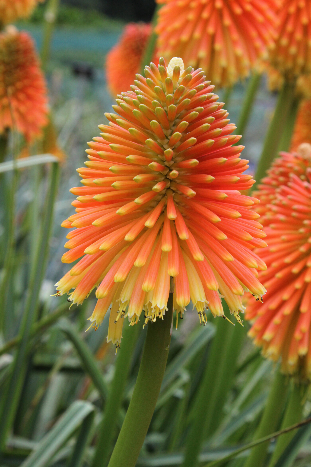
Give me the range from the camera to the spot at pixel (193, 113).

~33.0 cm

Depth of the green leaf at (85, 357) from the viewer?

~49.8 cm

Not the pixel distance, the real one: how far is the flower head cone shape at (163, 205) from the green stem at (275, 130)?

~24.9 cm

